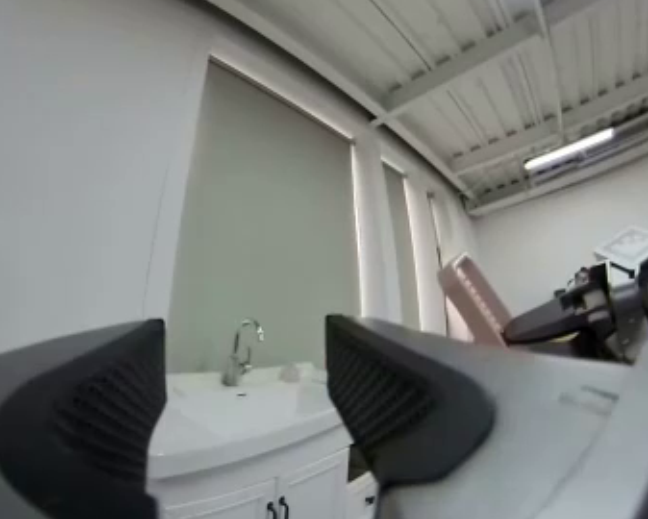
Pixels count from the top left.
Operator: Estimate depth: the point at (420, 75). Answer in a sentence.
Robot: The point at (420, 75) sits 7.1 feet from the camera.
Operator: Estimate, in the real 3D scene, the distance from the point at (420, 75) to the point at (397, 139). Answer in a sentence.
Robot: The actual distance between the point at (420, 75) and the point at (397, 139) is close to 2.5 feet.
Operator: Of the point at (116, 83) and the point at (429, 256), which one is farther from the camera? Answer in a sentence.
Robot: Depth comparison of the point at (429, 256) and the point at (116, 83): the farther is the point at (429, 256).
Operator: the point at (464, 177) further from lens than the point at (370, 258)
Yes or no?
Robot: yes
Operator: Depth-wise, the point at (397, 139) or the point at (74, 87): which comes first? Answer in a sentence.
Robot: Comparing the point at (397, 139) with the point at (74, 87), the nearer to the camera is the point at (74, 87).
